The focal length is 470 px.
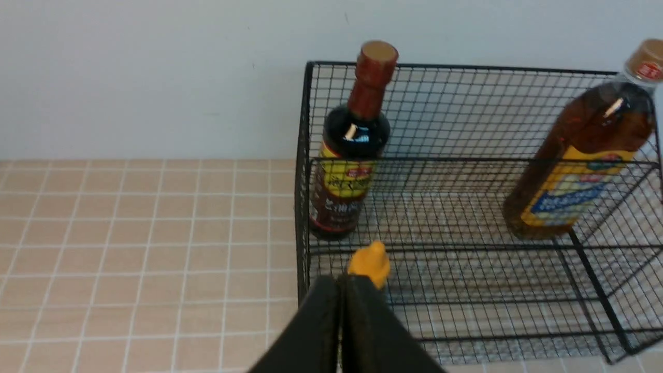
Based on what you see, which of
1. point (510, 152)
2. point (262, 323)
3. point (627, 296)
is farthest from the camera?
point (510, 152)

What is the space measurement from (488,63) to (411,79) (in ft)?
0.31

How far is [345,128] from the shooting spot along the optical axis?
42.6cm

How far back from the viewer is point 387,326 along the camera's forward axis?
0.289 feet

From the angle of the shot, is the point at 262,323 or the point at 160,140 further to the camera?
the point at 160,140

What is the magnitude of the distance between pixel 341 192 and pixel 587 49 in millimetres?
364

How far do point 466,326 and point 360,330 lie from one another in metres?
0.50

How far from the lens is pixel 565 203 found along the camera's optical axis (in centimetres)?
53.0

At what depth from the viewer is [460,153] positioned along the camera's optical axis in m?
0.69

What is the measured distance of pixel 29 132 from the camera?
23.08 inches

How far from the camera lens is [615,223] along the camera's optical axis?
67.3cm

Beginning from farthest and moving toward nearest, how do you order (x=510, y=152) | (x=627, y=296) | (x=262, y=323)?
(x=510, y=152)
(x=627, y=296)
(x=262, y=323)

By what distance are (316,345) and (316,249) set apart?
498 millimetres

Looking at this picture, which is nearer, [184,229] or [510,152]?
[184,229]

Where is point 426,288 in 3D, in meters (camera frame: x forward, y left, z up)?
(0.571, -0.113, -0.117)

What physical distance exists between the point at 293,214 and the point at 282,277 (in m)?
0.09

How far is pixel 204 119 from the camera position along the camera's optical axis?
1.972 ft

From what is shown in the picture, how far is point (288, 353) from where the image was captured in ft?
0.26

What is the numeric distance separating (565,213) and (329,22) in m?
0.35

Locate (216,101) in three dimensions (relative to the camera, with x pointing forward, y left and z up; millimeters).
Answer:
(579, 145, 112)

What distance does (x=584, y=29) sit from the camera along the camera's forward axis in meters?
0.55

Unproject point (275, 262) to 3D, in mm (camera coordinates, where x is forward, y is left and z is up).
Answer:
(566, 71, -85)

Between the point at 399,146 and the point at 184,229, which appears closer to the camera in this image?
the point at 184,229
